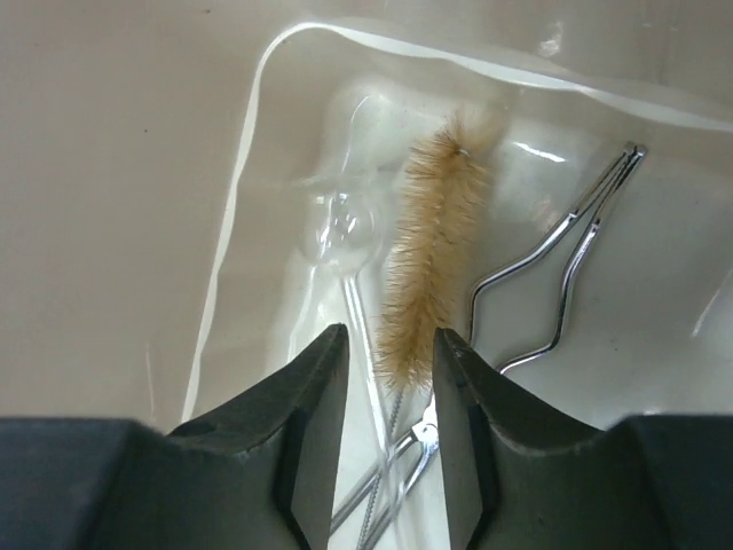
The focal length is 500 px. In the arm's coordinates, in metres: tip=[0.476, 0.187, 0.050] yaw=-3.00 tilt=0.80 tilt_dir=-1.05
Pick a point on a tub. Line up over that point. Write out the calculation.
Tub: at (54, 173)
Where the gripper would land: (418, 315)
Offset right in the image: about -0.187 m
Offset up in the image: about 0.053 m
Image right, in the arm's axes = (cos(yaw), sin(yaw)) = (cos(-3.00), sin(-3.00)) = (-0.990, -0.141)
Image up, in the arm's axes = (-sin(yaw), cos(yaw)) = (0.141, -0.990)
Move = offset right * image right + offset up * image up = -0.187 * (-0.990, -0.141) + 0.053 * (0.141, -0.990) = (0.193, -0.026) m
Target = tip + move = (0.476, 0.187) + (0.193, -0.026) = (0.669, 0.161) m
Length of the move = sqrt(0.193^2 + (-0.026)^2) = 0.195 m
Lined up before moving (within 0.02 m)? 0.195 >= 0.02, so no
